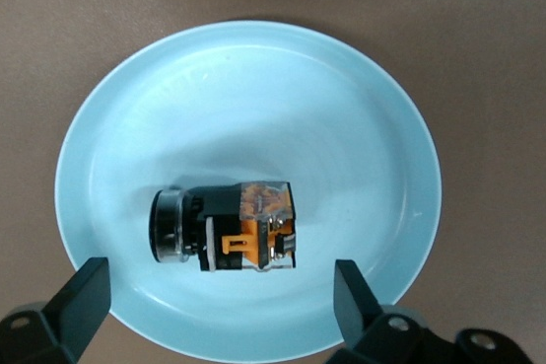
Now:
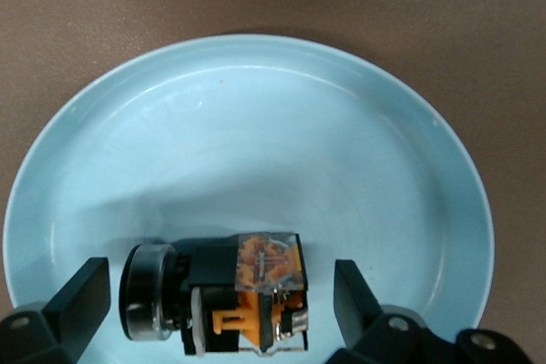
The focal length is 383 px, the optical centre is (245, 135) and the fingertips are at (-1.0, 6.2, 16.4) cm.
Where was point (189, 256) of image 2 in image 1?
[202, 198]
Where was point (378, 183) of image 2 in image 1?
[354, 142]
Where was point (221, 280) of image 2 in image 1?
[229, 212]
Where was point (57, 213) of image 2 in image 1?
[95, 166]
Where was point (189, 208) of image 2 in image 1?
[202, 160]
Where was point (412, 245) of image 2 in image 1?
[380, 192]
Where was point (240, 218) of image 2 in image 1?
[243, 169]
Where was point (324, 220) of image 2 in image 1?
[310, 170]
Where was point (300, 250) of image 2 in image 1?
[290, 193]
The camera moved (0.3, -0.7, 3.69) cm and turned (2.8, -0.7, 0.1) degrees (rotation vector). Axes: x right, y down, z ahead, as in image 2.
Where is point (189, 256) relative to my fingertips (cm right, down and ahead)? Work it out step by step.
Match in image 1: (202, 198)
Lens distortion: small
Corrected for the turn = (202, 198) rotated by (-2.8, 0.7, -0.1) degrees = (206, 217)
Parallax in y = 217 - 256 = -39 px
Pixels from centre = 217 - 135 = 82 px
Depth = (focal length * move down - pixels from centre * move ahead) / parallax = (383 * (-0.7) - 82 * 3.69) / (-39) = (-268.1 - 302.58) / (-39) = -570.68 / (-39) = 14.6 cm
Right of the camera = (x - centre x) * depth / focal length = (189 - 245) * 14.6 / 383 = -2.1 cm
Down from the camera = (y - centre y) * depth / focal length = (256 - 135) * 14.6 / 383 = 4.6 cm
Offset = (right, down, depth) - fingertips = (-2.1, 4.6, 14.6) - (-1.0, 6.2, 16.4) = (-1.1, -1.6, -1.8) cm
Between the fingers? maybe
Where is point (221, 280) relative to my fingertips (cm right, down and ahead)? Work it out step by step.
Match in image 1: (229, 212)
Lens distortion: small
Corrected for the turn = (229, 212) rotated by (-2.8, 0.7, -0.1) degrees = (234, 232)
Parallax in y = 232 - 280 = -48 px
Pixels from centre = 232 - 135 = 97 px
Depth = (focal length * move down - pixels from centre * move ahead) / parallax = (383 * (-0.7) - 97 * 3.69) / (-48) = (-268.1 - 357.93) / (-48) = -626.03 / (-48) = 13.0 cm
Right of the camera = (x - centre x) * depth / focal length = (221 - 245) * 13.0 / 383 = -0.8 cm
Down from the camera = (y - centre y) * depth / focal length = (280 - 135) * 13.0 / 383 = 4.9 cm
Offset = (right, down, depth) - fingertips = (-0.8, 4.9, 13.0) - (-1.0, 6.2, 16.4) = (0.2, -1.3, -3.4) cm
Between the fingers? maybe
